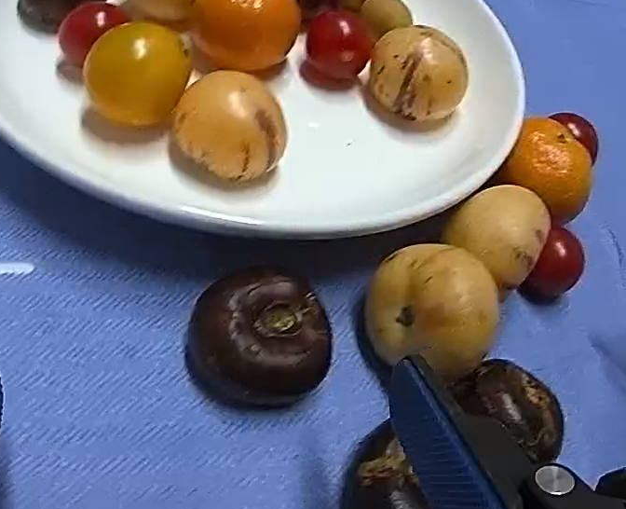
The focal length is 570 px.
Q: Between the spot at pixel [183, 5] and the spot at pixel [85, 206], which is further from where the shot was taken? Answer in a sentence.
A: Of the spot at pixel [85, 206] and the spot at pixel [183, 5], the one farther from the camera is the spot at pixel [183, 5].
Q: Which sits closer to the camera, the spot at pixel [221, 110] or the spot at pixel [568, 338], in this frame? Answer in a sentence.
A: Between the spot at pixel [221, 110] and the spot at pixel [568, 338], the lens is nearest to the spot at pixel [221, 110].
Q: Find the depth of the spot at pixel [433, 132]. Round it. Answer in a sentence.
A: The camera depth at the spot at pixel [433, 132] is 24 cm.
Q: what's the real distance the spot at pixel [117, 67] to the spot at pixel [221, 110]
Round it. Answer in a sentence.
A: Measured point to point, the spot at pixel [117, 67] and the spot at pixel [221, 110] are 4 cm apart.
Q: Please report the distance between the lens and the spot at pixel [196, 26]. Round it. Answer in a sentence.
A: The camera is separated from the spot at pixel [196, 26] by 22 cm.
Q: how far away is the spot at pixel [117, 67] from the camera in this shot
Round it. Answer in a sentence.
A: The camera's distance to the spot at pixel [117, 67] comes out to 18 cm.
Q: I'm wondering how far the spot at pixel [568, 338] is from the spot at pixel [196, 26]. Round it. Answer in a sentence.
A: Measured in 3D, the distance from the spot at pixel [196, 26] to the spot at pixel [568, 338] is 20 cm.
